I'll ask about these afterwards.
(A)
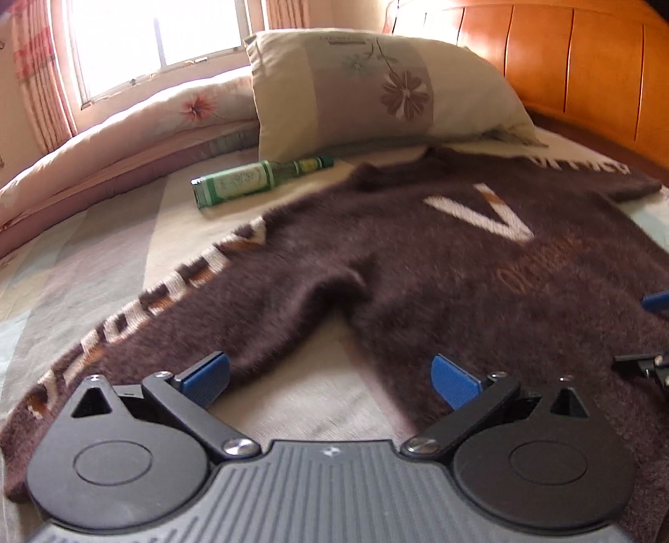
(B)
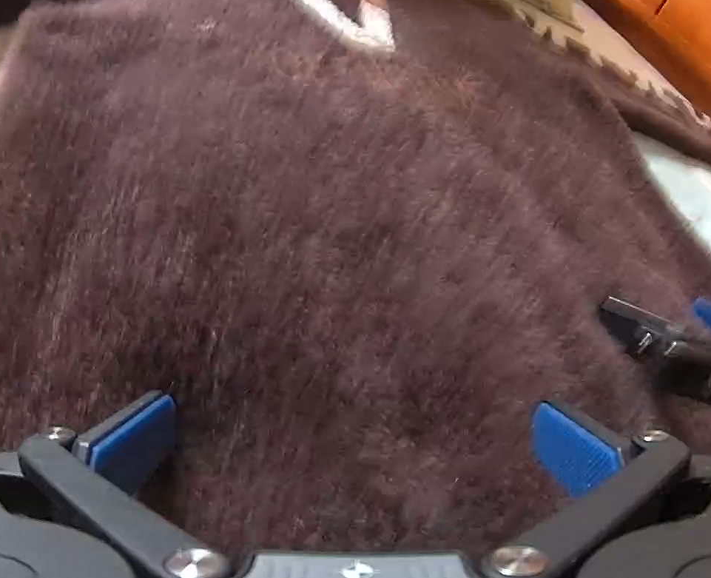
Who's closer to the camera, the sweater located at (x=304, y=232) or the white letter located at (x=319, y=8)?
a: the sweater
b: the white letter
a

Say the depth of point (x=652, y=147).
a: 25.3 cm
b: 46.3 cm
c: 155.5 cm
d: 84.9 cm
b

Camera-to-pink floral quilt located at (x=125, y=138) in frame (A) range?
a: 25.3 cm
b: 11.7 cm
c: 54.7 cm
c

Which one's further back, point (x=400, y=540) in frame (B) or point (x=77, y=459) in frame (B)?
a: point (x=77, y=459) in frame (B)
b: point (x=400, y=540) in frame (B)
b

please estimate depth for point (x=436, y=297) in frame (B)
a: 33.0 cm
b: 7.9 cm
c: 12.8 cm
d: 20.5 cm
d

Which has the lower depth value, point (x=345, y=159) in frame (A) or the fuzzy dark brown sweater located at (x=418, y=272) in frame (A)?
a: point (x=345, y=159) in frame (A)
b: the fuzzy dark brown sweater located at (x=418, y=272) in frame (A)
b

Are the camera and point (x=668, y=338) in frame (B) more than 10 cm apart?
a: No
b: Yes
b

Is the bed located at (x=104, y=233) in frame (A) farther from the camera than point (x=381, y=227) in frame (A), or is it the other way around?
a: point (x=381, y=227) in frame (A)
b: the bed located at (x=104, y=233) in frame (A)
b

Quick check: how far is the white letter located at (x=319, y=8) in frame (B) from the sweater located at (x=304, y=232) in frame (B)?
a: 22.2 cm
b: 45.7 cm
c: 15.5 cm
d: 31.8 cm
a

